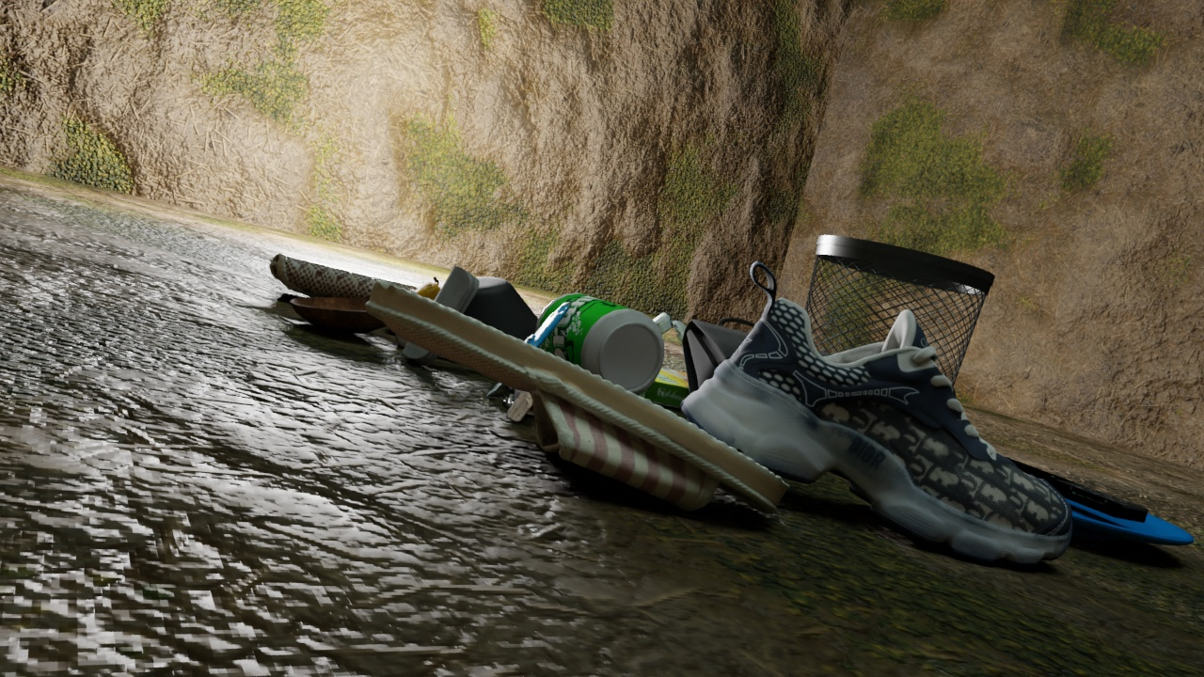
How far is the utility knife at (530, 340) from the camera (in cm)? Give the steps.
Opposite edges: (564, 302), (491, 398)
Real size across the view ≈ 10.6 cm
Size in pixels = √((564 - 491)² + (398 - 302)²) = 121 px
Focal length ≈ 860 px
Distance from the camera = focal length · real size / size in pixels = 860 · 10.6 / 121 = 75.3 cm
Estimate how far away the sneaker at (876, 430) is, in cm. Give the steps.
Opposite edges: (691, 380), (1066, 548)
Real size across the view ≈ 27.2 cm
Size in pixels = √((1066 - 691)² + (548 - 380)²) = 411 px
Distance from the camera = focal length · real size / size in pixels = 860 · 27.2 / 411 = 56.9 cm
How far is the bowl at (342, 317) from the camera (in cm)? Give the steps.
Opposite edges: (298, 314), (380, 320)
Real size across the view ≈ 7.7 cm
Size in pixels = √((380 - 298)² + (320 - 314)²) = 82 px
Distance from the camera = focal length · real size / size in pixels = 860 · 7.7 / 82 = 80.8 cm
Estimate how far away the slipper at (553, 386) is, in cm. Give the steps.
Opposite edges: (366, 306), (775, 506)
Real size across the view ≈ 26.2 cm
Size in pixels = √((775 - 366)² + (506 - 306)²) = 455 px
Distance from the camera = focal length · real size / size in pixels = 860 · 26.2 / 455 = 49.5 cm
